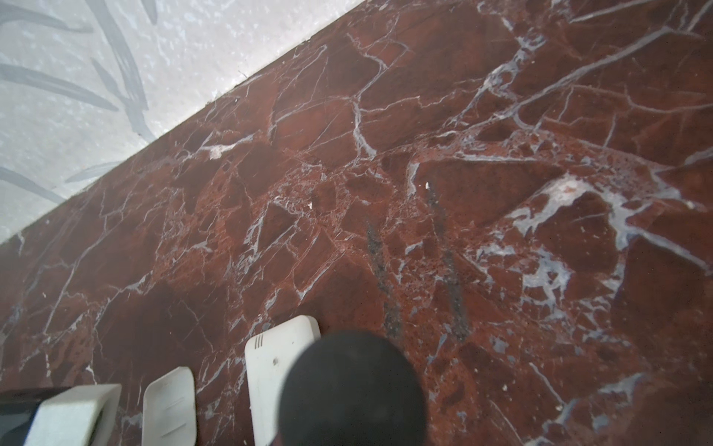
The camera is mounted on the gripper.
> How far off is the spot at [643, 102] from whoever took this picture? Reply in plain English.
Depth: 0.169m.
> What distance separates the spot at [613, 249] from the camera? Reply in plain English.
The camera is 0.144m from the spot at [613, 249].
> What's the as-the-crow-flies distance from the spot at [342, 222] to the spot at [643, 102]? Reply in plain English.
Approximately 0.222m.
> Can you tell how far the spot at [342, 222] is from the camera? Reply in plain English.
Roughly 0.212m.
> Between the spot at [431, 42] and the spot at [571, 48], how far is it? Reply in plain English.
Looks like 0.118m.
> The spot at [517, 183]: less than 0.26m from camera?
Yes.
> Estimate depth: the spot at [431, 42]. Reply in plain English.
The spot at [431, 42] sits about 0.259m away.
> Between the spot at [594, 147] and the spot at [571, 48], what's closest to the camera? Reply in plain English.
Should be the spot at [594, 147].
